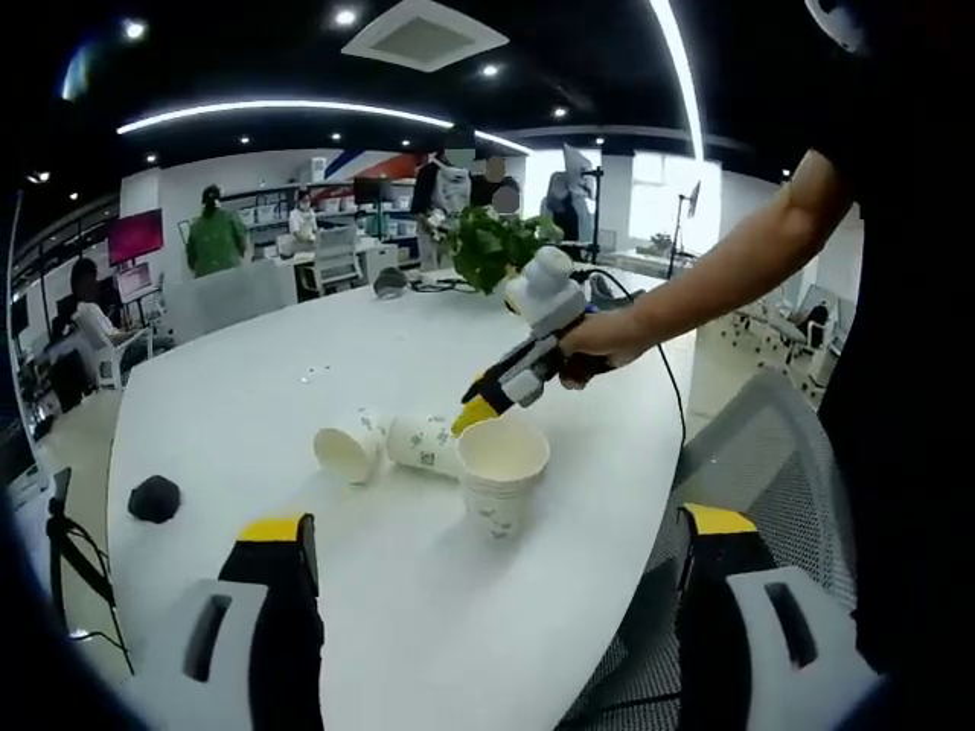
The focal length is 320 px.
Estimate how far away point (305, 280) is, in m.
2.658
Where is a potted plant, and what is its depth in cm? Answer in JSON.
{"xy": [489, 244], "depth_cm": 80.0}
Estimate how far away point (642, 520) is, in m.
0.283
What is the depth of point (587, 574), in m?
0.232
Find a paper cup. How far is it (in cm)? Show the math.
Position in the image: (421, 440)
Edges: (419, 469), (432, 417)
Size in pixels = sqrt((432 - 419)^2 + (469 - 417)^2) = 54 px
Physical size ≈ 5.7 cm
Distance = focal length * physical size / size in pixels = 320 * 5.7 / 54 = 33.8 cm
